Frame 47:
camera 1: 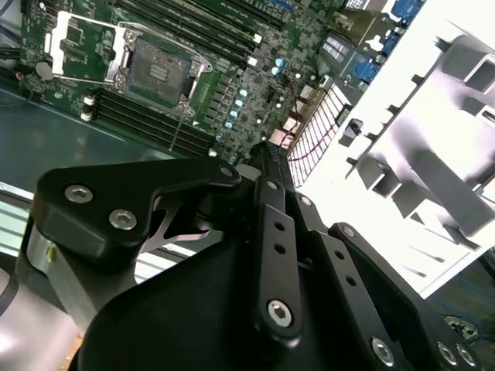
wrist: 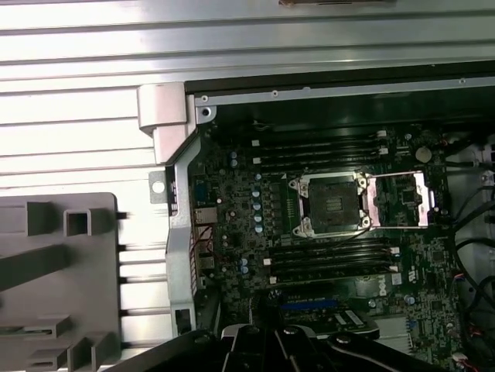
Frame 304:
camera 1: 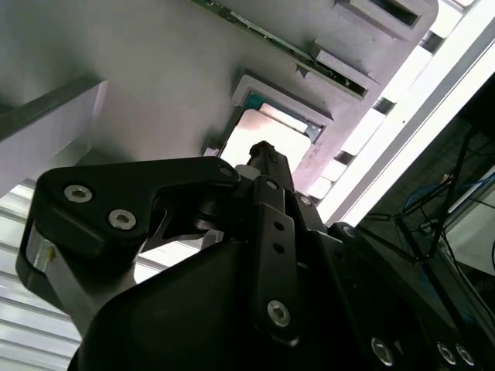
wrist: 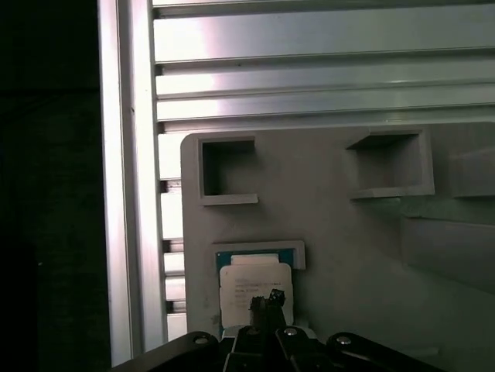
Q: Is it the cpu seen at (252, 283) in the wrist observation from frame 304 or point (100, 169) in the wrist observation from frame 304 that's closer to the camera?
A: the cpu seen at (252, 283) in the wrist observation from frame 304
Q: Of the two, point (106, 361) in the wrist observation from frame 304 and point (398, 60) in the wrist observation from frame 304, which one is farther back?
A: point (106, 361) in the wrist observation from frame 304
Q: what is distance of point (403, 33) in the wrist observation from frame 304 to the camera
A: 0.210 m
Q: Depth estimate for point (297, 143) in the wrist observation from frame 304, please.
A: 0.201 m
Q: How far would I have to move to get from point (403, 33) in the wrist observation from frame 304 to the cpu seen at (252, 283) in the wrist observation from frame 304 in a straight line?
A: 0.197 m
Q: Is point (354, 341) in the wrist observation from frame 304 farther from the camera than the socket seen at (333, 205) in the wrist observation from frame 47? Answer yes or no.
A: no
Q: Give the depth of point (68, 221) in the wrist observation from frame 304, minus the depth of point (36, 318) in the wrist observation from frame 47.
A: 0.669 m
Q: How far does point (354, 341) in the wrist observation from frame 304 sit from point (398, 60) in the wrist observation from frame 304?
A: 0.190 m
